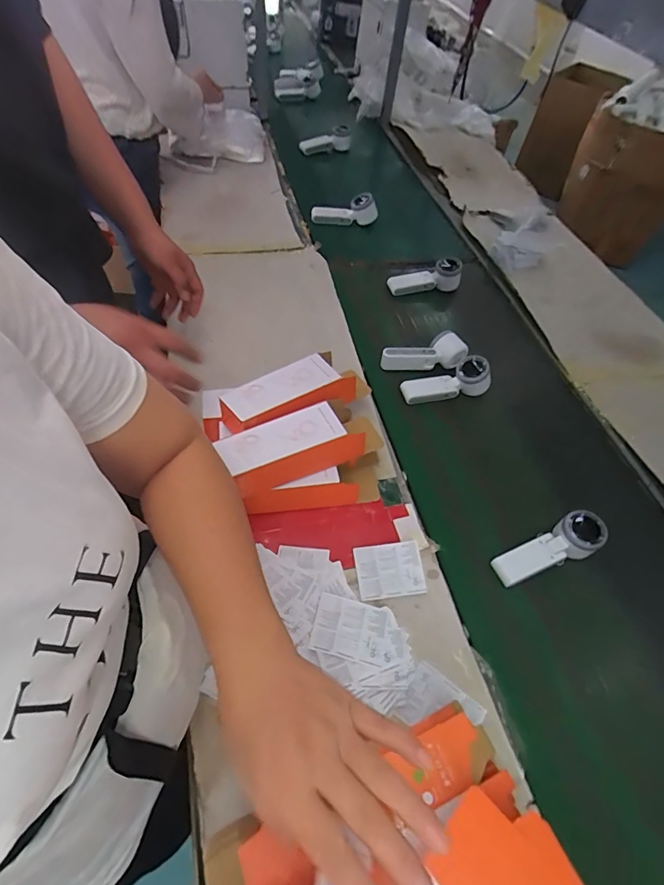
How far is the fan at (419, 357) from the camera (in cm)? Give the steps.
Opposite edges: (382, 369), (467, 345)
Actual span: about 17.1 cm
Apparent span = sqrt((467 - 382)^2 + (369 - 345)^2) = 88 px
Focal length: about 440 px
Depth = focal length * actual span / apparent span = 440 * 17.1 / 88 = 85.5 cm
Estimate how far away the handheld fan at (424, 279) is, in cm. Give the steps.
Opposite edges: (387, 280), (461, 274)
Actual span: about 16.9 cm
Apparent span = sqrt((461 - 387)^2 + (280 - 274)^2) = 74 px
Depth = focal length * actual span / apparent span = 440 * 16.9 / 74 = 100.5 cm
